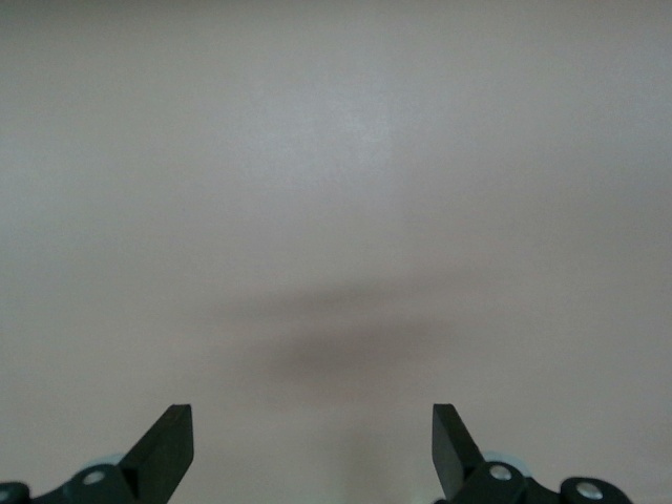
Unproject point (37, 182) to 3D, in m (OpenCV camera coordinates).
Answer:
(-0.441, -0.109, 0.588)

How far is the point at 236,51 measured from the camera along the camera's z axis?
0.562 metres

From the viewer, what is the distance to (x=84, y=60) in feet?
1.837

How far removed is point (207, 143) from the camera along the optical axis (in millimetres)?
586

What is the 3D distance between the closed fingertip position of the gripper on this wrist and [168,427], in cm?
5.6

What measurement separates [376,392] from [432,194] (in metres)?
0.323

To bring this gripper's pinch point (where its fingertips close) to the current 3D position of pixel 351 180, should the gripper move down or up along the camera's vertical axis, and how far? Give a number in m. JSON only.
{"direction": "up", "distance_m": 0.174}

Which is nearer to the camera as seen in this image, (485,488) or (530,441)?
(485,488)

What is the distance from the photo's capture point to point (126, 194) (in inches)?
23.49

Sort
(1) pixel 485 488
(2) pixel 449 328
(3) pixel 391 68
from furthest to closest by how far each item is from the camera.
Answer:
(2) pixel 449 328
(3) pixel 391 68
(1) pixel 485 488

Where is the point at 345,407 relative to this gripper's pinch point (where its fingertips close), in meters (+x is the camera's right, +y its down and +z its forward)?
(0.021, 0.183, 0.495)

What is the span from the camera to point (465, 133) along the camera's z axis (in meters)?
0.580

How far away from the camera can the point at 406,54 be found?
0.560 m

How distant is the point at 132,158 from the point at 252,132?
0.180m

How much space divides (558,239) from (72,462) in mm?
845

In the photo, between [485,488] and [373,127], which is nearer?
[485,488]

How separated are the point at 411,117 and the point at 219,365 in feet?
1.563

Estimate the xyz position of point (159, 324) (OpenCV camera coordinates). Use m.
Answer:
(-0.281, 0.107, 0.631)

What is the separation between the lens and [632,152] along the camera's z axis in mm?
584

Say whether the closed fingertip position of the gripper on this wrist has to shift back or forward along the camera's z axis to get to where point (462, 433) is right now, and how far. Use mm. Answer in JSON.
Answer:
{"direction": "back", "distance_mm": 39}

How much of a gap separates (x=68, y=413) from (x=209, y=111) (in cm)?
52.6

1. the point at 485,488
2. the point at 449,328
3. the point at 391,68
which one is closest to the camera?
the point at 485,488

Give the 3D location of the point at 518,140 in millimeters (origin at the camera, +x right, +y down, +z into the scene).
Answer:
(257, -167, 582)

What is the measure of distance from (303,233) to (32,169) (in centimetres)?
40.4

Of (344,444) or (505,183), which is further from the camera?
(344,444)

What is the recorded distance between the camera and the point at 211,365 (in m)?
0.642

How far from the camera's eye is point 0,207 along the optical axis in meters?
0.593
